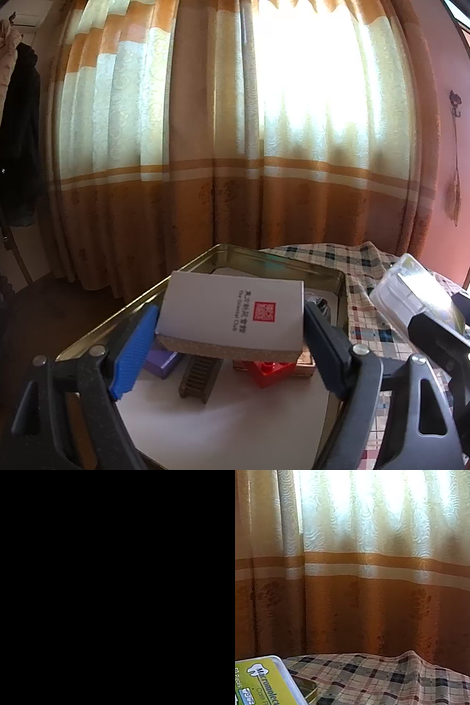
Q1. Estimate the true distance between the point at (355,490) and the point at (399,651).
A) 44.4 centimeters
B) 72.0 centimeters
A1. A

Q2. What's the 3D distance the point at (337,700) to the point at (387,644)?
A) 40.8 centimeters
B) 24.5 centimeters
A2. A

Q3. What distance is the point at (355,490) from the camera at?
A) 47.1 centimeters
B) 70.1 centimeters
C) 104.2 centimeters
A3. B

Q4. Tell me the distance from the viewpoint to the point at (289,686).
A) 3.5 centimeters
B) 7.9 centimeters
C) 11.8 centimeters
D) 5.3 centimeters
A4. C

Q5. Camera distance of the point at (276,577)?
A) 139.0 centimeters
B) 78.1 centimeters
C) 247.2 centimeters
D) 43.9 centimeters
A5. B

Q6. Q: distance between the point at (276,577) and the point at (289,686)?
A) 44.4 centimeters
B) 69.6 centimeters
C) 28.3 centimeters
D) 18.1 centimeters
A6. B

